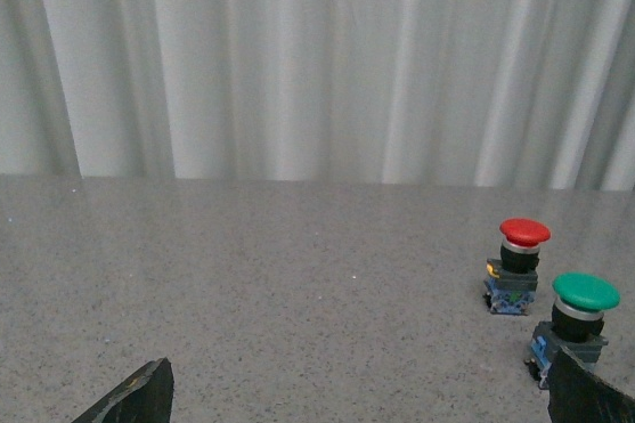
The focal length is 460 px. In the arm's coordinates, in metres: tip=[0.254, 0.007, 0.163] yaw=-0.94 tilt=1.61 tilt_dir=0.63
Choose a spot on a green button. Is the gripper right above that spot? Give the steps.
Green button: at (585, 293)
Where the gripper would land: below the picture
Error right in the picture ≈ 0.158 m
Error up in the picture ≈ 0.154 m
Picture right, in the arm's axes = (cos(yaw), sin(yaw)) = (cos(-0.94), sin(-0.94)) = (0.590, -0.808)
Picture up, in the arm's axes = (-sin(yaw), cos(yaw)) = (0.808, 0.590)
Move = error right × picture right + error up × picture up = 0.158 × (0.590, -0.808) + 0.154 × (0.808, 0.590) = (0.218, -0.037) m
Target = tip + move = (0.254, 0.007) + (0.218, -0.037) = (0.472, -0.030) m
Distance to move = √(0.218² + (-0.037)²) = 0.221 m
Lined up (within 0.02 m)? 0.221 ≥ 0.02, so no
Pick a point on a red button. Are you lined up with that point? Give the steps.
Red button: at (524, 233)
Where the gripper would land: below the picture
Error right in the picture ≈ 0.158 m
Error up in the picture ≈ 0.242 m
Picture right, in the arm's axes = (cos(yaw), sin(yaw)) = (cos(-0.94), sin(-0.94)) = (0.590, -0.808)
Picture up, in the arm's axes = (-sin(yaw), cos(yaw)) = (0.808, 0.590)
Move = error right × picture right + error up × picture up = 0.158 × (0.590, -0.808) + 0.242 × (0.808, 0.590) = (0.289, 0.015) m
Target = tip + move = (0.254, 0.007) + (0.289, 0.015) = (0.543, 0.022) m
Distance to move = √(0.289² + 0.015²) = 0.289 m
Lined up (within 0.02 m)? 0.289 ≥ 0.02, so no
